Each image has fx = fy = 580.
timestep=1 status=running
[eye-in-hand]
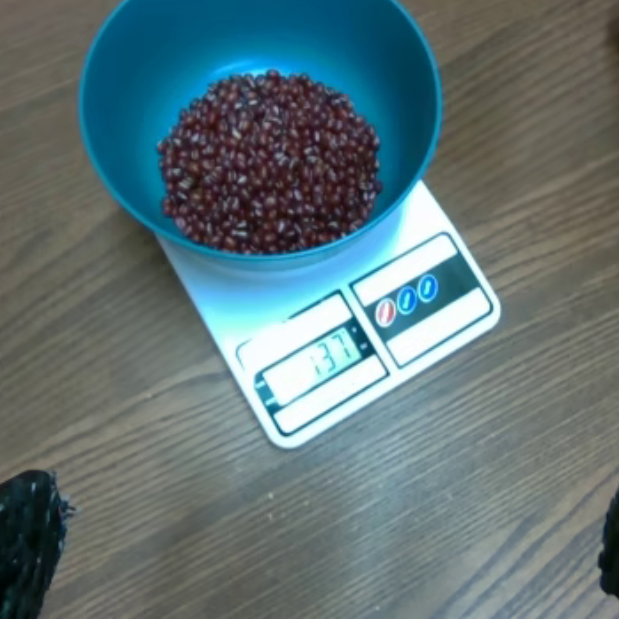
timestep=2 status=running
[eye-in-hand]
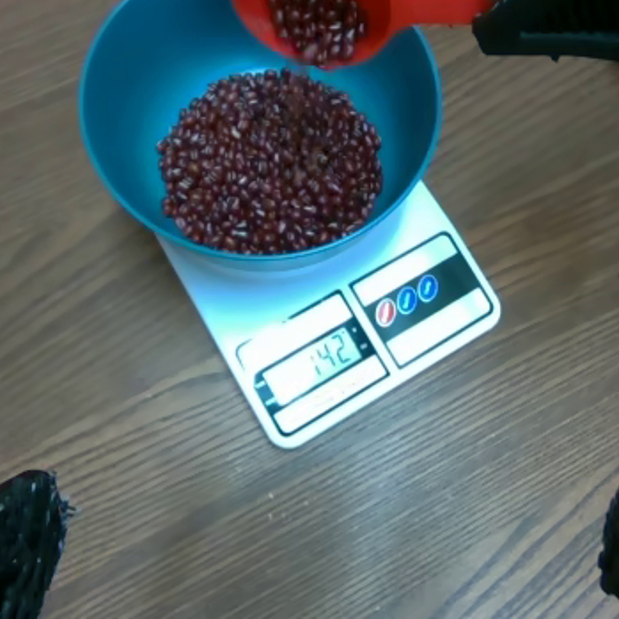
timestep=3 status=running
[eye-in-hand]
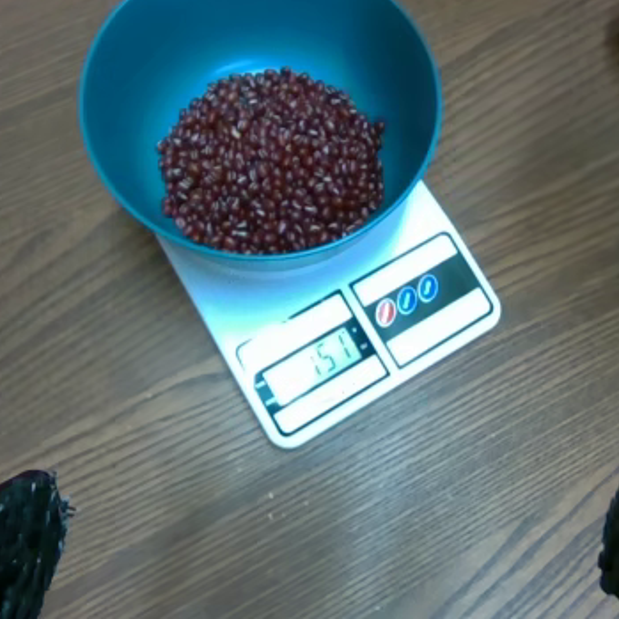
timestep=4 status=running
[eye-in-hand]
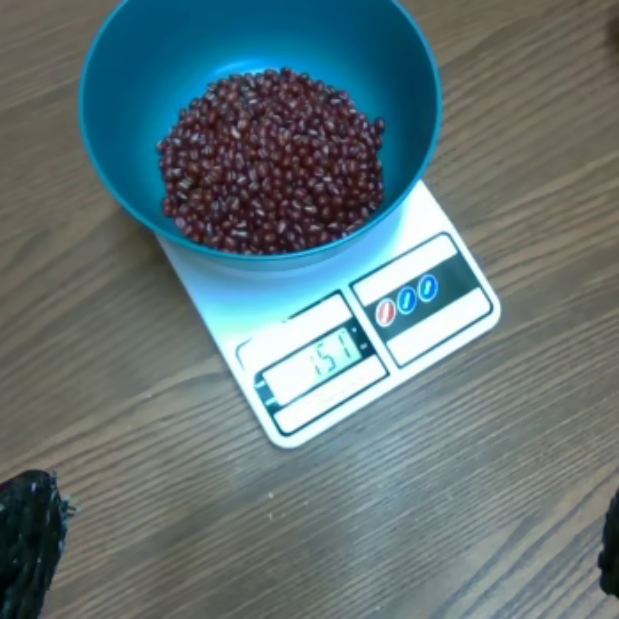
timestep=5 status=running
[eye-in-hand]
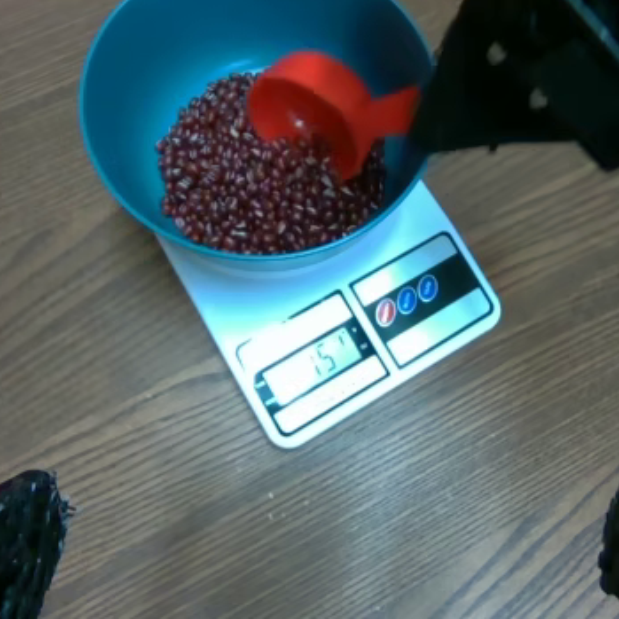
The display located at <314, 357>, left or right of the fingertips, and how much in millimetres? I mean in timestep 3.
16 mm to the left
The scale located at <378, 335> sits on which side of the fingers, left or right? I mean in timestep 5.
Right
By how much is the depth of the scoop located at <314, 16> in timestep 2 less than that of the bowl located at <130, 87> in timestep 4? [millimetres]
72 mm
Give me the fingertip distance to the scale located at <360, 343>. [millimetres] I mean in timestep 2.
227 mm
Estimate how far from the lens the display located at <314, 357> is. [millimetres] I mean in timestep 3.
318 mm
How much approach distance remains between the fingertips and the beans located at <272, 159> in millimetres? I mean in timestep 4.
240 mm
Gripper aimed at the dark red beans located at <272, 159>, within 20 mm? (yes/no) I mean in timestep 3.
No
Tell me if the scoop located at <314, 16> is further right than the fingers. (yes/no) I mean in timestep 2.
No
